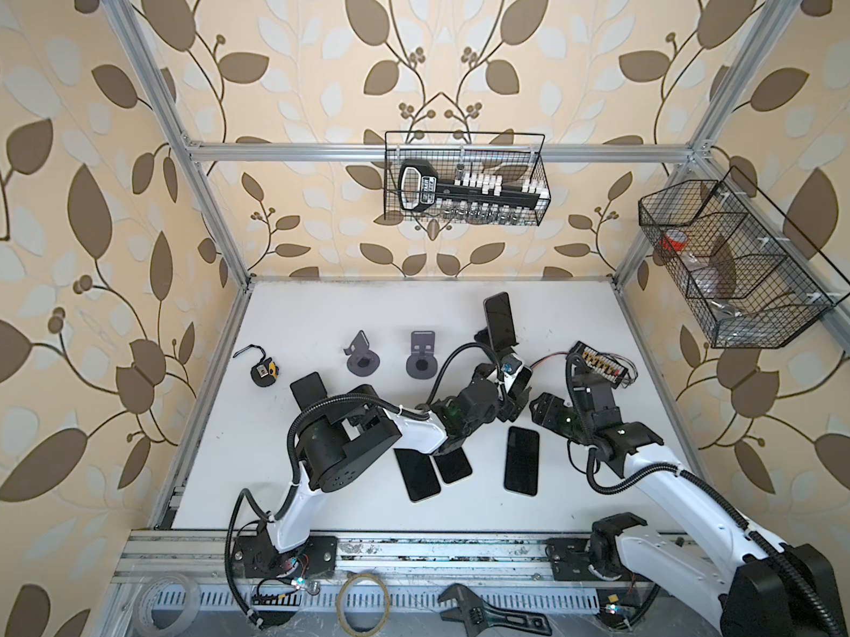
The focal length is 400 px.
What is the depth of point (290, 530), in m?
0.605
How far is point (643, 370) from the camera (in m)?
1.025
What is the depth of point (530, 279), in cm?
125.6
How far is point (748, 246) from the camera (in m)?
0.761
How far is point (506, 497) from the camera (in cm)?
83.1
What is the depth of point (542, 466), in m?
0.872
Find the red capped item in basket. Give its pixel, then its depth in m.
(678, 240), 0.894 m
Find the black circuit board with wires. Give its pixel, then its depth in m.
(617, 366), 1.012 m
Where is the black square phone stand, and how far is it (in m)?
(309, 390), 0.881 m
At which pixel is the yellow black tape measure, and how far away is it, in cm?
(268, 370), 98.8 cm
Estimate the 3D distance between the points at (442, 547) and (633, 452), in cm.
41.0
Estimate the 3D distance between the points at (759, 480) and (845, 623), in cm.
44.8
